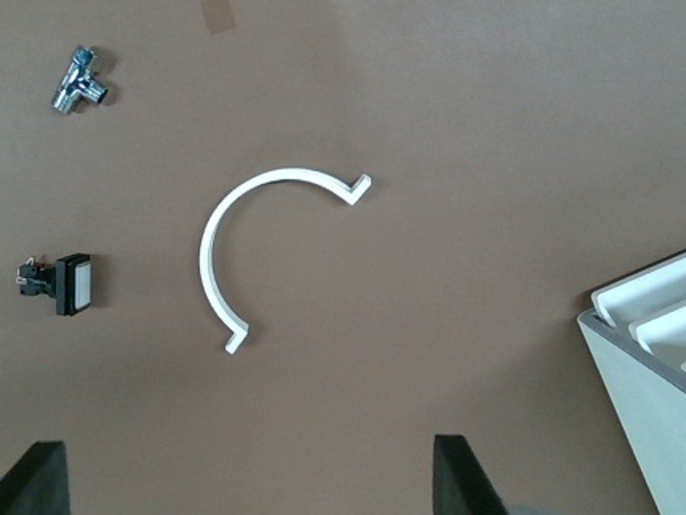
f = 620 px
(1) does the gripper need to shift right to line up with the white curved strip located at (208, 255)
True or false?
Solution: False.
